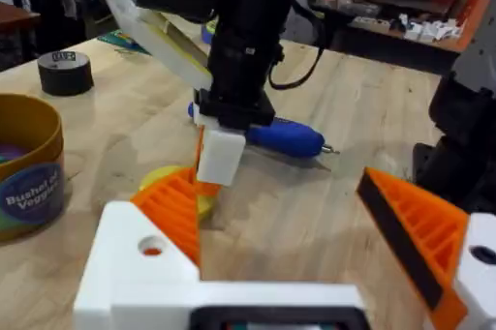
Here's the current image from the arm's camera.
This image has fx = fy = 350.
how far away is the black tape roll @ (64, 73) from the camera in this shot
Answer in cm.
Roughly 56.9 centimetres

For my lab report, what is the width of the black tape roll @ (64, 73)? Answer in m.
Roughly 0.082 metres

